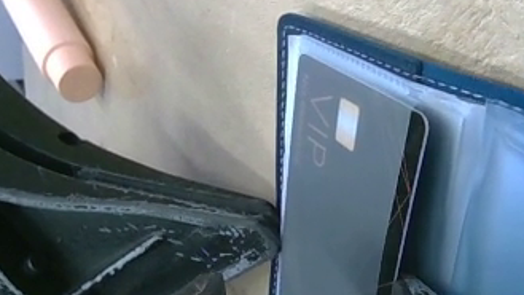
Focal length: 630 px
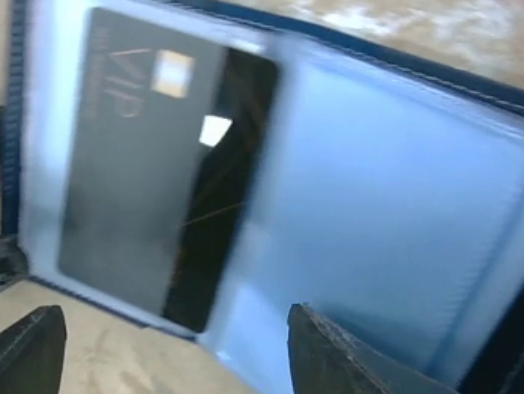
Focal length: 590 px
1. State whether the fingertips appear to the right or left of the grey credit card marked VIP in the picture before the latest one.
left
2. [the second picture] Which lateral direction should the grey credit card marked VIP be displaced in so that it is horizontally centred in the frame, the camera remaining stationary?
right
